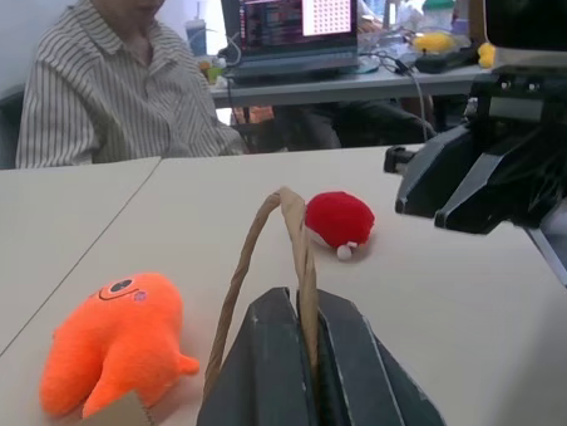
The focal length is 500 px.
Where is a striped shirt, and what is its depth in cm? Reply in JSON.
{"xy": [98, 107], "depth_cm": 89.0}
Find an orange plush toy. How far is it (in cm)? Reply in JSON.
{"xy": [116, 348], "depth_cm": 30.0}
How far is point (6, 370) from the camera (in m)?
0.356
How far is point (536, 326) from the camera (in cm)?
32.4
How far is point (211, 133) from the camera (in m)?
1.061
